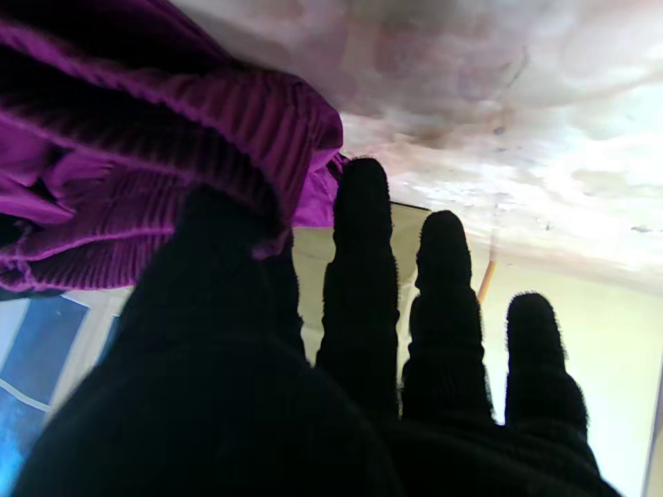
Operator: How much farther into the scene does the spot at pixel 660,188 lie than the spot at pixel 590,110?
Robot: 4.1 centimetres.
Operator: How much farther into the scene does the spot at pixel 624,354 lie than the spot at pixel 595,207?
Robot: 37.0 centimetres.
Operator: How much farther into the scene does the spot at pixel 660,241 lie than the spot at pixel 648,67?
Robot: 14.1 centimetres.
